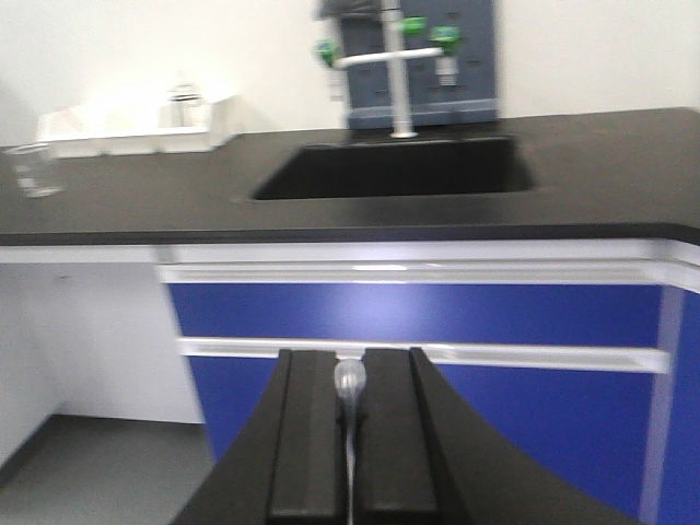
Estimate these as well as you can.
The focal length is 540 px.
Input: In this image, is pixel (54, 150) over 2m away from the camera?
Output: nope
Input: farther from camera: pixel (340, 474) than pixel (217, 117)?
Output: nope
Input: How far away does pixel (72, 282) sit from the point where this was shot? Roughly is fine. Reply in plain English.
Output: In camera coordinates, pixel (72, 282) has a depth of 1.4m.
Input: Is the camera closer to pixel (664, 381) than to pixel (293, 37)?
Output: yep
Input: Give an estimate of the distance between pixel (340, 474) and pixel (467, 97). Roughly is fine. Reply in plain English.
Output: The distance separating pixel (340, 474) and pixel (467, 97) is roughly 1.4m.
